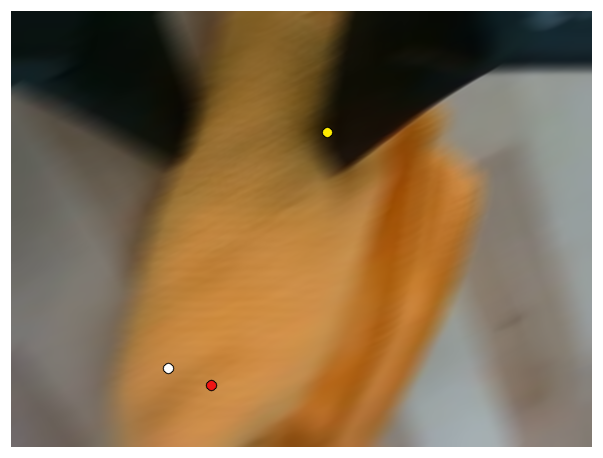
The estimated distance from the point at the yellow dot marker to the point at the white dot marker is 3 inches.
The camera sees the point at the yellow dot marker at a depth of 4 inches.
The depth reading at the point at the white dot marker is 4 inches.
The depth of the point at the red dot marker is 4 inches.
